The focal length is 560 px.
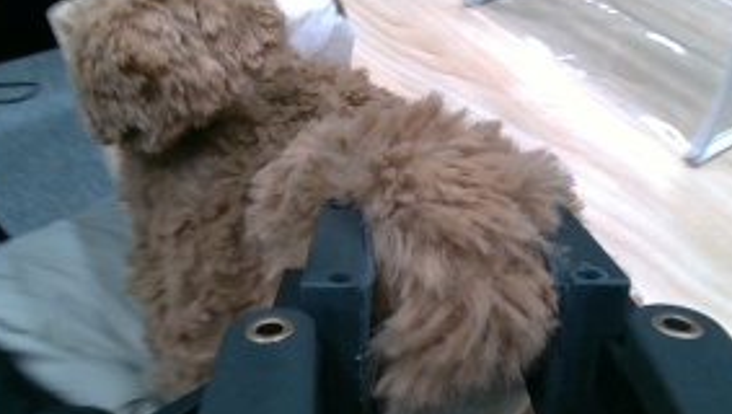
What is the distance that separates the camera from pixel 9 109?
143.5cm

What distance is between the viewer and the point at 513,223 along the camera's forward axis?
84 mm

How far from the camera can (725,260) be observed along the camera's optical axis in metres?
0.293

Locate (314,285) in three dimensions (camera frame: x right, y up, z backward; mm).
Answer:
(-7, -10, -75)

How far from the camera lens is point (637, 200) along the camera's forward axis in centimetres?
32.5

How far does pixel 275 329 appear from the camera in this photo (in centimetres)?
7.1

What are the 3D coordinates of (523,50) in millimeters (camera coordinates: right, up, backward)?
(125, 124, -438)

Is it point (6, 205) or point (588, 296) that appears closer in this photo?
point (588, 296)

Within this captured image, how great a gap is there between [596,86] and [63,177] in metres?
1.204

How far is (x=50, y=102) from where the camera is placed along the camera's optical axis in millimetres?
1450

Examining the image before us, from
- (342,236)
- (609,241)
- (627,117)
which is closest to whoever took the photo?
(342,236)

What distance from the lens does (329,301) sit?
7.5cm

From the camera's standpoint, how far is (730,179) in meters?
0.333

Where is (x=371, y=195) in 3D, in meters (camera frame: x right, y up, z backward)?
(0.001, 0.002, -0.091)

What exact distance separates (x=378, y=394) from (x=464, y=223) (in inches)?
1.08

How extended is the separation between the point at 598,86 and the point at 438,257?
0.370 metres

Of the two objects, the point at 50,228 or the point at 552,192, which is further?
the point at 50,228

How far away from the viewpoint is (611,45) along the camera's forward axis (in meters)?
0.438

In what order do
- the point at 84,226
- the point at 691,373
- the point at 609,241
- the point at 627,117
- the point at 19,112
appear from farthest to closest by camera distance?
1. the point at 19,112
2. the point at 84,226
3. the point at 627,117
4. the point at 609,241
5. the point at 691,373

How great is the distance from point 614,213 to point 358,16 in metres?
0.279

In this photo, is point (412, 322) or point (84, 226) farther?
point (84, 226)

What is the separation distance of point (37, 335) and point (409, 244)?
0.341 meters

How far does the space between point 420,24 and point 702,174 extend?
249mm
